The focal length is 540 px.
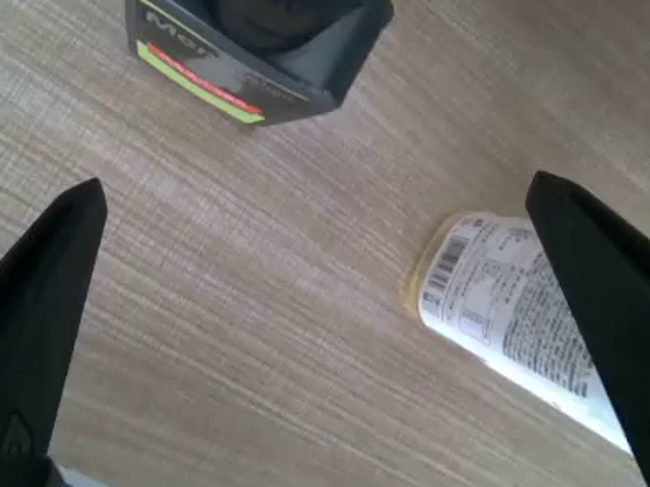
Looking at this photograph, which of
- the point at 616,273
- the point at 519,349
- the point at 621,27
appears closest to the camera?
the point at 616,273

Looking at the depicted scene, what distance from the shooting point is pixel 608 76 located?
291mm

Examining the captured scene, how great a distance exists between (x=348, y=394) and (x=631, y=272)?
0.192 metres

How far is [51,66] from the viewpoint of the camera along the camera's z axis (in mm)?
196

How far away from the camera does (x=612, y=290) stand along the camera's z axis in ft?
0.319

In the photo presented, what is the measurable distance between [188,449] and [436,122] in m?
0.189

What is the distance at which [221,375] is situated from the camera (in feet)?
0.793

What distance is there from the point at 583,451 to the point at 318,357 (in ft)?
0.581

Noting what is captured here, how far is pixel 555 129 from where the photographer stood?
0.284m

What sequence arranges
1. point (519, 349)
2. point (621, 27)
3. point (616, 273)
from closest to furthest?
point (616, 273)
point (519, 349)
point (621, 27)

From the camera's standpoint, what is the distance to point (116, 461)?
22.9cm

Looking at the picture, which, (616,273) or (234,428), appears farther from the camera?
(234,428)

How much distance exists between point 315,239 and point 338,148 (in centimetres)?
4.2

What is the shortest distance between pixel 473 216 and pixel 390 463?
0.430ft

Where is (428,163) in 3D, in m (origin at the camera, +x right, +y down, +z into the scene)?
(0.048, -0.038, 0.262)

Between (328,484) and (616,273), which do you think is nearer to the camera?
(616,273)

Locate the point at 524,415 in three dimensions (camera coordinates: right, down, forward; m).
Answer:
(0.107, 0.093, 0.309)

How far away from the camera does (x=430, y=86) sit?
10.06 inches

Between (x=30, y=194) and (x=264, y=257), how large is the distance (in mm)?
100

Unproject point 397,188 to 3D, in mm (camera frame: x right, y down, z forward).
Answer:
(33, -26, 259)

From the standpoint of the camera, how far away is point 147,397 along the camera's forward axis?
23.0 centimetres

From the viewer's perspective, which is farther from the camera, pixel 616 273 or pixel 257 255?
pixel 257 255

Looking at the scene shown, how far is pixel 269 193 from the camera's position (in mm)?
236
